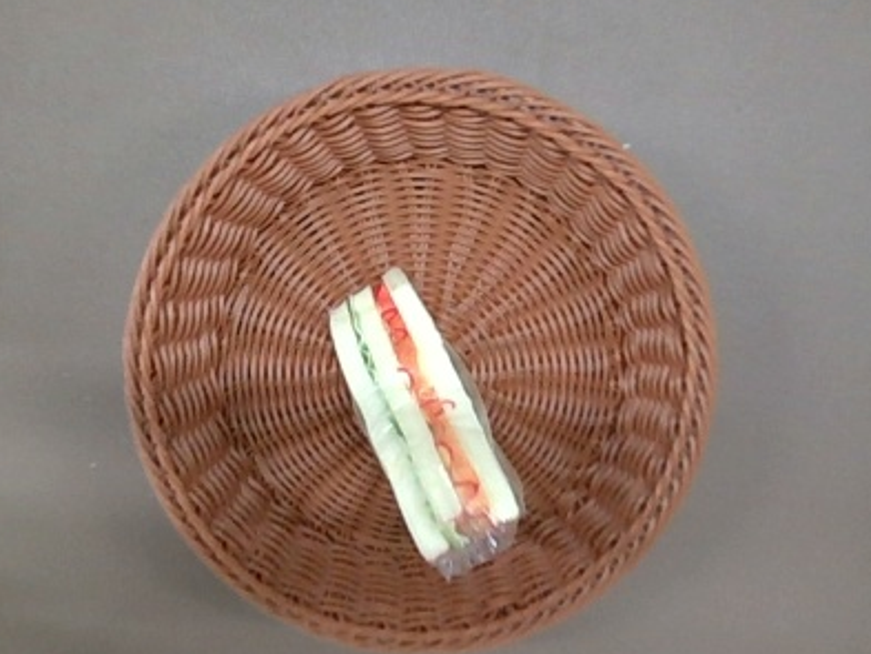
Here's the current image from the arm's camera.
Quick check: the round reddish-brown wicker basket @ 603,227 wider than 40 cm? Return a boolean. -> False
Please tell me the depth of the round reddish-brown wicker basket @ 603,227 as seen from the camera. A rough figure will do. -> I'd estimate 17 in.
